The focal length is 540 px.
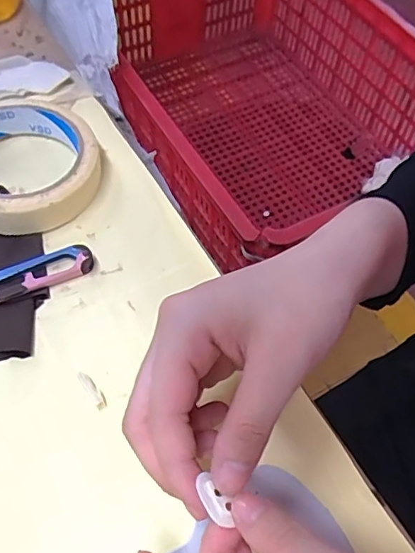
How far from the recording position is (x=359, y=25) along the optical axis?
0.923 meters

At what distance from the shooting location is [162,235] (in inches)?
13.63

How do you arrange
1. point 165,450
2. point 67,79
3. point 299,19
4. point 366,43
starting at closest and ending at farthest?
point 165,450 → point 67,79 → point 366,43 → point 299,19

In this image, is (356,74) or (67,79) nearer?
(67,79)

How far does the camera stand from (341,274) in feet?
0.748

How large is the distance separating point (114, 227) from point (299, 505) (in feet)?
0.657

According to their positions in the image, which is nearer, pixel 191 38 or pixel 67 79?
pixel 67 79

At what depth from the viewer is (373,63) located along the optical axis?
3.017 ft

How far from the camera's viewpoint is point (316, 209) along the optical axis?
2.927ft

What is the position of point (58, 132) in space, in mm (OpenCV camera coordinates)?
(-101, -93, 379)

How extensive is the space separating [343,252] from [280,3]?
0.976m

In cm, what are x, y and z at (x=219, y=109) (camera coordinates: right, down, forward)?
(2.1, -28.9, 101.8)

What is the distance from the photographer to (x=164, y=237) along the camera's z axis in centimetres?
34.5

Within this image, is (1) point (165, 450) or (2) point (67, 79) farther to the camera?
(2) point (67, 79)

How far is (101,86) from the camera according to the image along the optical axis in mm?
714

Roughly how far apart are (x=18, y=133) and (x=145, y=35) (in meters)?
0.729

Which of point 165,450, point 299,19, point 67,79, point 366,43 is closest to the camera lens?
point 165,450

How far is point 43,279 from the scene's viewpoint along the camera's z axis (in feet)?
1.024

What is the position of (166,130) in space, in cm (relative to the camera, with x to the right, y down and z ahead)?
(-5.0, -17.3, 69.4)

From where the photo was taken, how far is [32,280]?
0.310 m

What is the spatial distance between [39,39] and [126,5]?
23.27 inches

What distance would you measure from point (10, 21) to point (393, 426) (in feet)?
1.385

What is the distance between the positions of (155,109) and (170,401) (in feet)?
1.863
